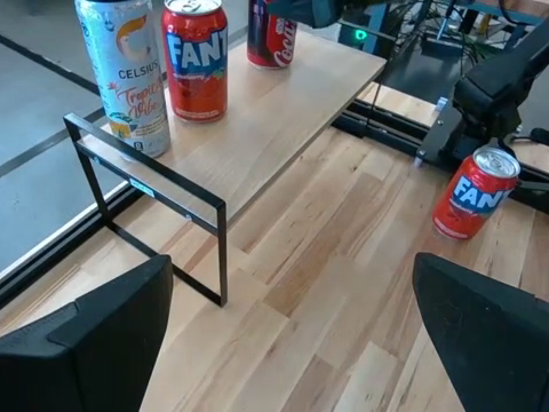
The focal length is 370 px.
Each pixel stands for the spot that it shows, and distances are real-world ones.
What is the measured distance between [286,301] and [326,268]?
0.073 meters

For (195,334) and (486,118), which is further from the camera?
(486,118)

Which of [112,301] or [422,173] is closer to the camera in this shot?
[112,301]

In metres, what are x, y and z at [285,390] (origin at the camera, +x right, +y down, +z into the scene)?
(0.011, 0.191, 0.381)

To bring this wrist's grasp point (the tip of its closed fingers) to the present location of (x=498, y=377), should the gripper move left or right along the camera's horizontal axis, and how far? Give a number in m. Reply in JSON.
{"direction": "right", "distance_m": 0.039}

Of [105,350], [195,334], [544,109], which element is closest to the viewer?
[105,350]

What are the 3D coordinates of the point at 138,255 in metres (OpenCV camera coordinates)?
(-0.176, 0.064, 0.472)

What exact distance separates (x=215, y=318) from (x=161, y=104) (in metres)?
0.243

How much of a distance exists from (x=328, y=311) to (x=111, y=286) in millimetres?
392

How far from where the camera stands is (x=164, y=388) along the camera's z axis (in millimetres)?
371

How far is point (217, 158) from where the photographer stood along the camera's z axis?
38.9cm

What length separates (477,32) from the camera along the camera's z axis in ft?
7.251

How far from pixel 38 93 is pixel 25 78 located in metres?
0.217

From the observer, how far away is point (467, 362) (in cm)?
8.4

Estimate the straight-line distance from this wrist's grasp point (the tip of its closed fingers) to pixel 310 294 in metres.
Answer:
0.361

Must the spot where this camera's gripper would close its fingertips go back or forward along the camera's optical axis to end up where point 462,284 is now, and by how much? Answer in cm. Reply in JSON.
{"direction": "back", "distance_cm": 2.5}

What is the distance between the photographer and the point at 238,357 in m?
0.399

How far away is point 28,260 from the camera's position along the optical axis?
44.1 cm

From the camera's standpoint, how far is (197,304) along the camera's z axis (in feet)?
1.426

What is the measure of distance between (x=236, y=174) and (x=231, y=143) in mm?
48

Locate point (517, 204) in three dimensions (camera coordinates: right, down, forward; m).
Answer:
(0.384, -0.003, 0.596)

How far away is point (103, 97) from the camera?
0.325m

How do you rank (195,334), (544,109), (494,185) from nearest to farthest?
(195,334) < (494,185) < (544,109)

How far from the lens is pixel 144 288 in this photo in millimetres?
85

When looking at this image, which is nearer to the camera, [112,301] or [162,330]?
[112,301]

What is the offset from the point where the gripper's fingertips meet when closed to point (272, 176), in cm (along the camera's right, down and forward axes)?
(-0.8, -5.0, 27.1)

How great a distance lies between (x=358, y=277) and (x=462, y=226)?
16.3 centimetres
